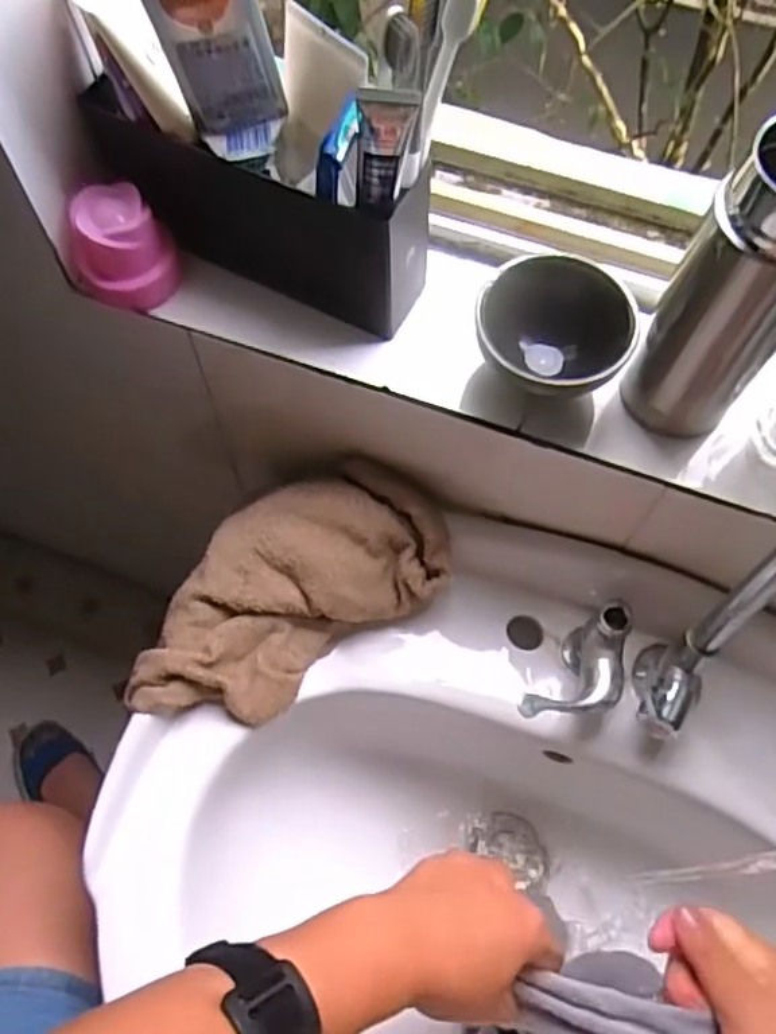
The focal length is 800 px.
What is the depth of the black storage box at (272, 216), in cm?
46.4
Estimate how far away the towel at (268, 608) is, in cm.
54.1
